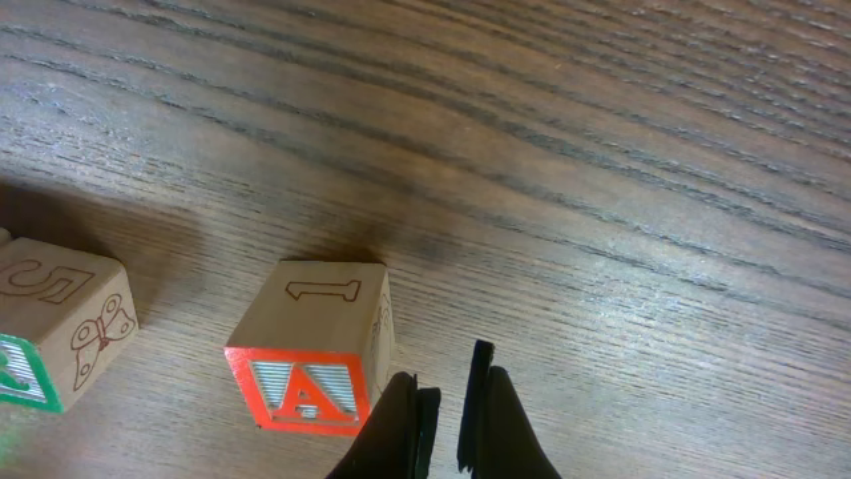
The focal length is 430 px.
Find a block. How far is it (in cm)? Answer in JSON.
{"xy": [309, 347], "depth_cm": 9.1}
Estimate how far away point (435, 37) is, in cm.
8.0
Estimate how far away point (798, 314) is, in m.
0.107
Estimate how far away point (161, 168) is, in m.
0.102
